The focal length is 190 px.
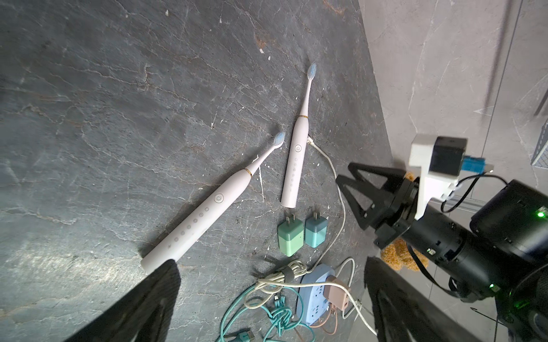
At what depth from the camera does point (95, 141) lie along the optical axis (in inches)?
6.01

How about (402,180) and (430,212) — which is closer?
(430,212)

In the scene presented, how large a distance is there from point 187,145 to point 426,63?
534mm

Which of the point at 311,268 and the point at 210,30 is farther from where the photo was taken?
the point at 311,268

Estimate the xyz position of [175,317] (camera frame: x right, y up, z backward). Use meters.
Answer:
(-0.113, -0.167, -0.221)

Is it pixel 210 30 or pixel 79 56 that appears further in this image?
pixel 210 30

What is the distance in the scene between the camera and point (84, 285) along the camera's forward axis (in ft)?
0.53

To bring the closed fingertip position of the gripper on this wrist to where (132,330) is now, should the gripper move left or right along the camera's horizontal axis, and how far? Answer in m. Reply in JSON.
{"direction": "left", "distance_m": 0.043}

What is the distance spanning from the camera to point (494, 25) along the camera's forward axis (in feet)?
1.11

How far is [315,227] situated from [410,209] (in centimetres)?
16.2

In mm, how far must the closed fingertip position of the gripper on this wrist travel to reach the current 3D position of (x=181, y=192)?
148

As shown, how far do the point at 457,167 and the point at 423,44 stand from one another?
0.35 metres

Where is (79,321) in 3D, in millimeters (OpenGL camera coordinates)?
(-165, -126, -163)

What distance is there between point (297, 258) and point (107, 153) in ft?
1.12

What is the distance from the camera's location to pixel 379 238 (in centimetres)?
25.6

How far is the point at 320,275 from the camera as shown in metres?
0.40

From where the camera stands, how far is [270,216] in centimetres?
30.5

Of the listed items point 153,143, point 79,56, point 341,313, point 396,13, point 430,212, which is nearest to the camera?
point 79,56

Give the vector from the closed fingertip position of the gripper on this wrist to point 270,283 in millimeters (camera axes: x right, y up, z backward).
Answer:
(-5, -132, -215)

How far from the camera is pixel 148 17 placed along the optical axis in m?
0.16

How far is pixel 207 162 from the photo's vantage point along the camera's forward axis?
0.22 metres

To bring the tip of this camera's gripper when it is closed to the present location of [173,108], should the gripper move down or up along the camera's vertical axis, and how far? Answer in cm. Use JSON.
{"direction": "up", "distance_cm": 10.1}

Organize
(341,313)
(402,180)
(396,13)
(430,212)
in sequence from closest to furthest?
(430,212)
(402,180)
(396,13)
(341,313)

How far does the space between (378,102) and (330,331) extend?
2.048 ft

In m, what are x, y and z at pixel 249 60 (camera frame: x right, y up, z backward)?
(-0.030, 0.119, -0.236)

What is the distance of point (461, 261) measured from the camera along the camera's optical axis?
0.23 metres

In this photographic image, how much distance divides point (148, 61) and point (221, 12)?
0.09 m
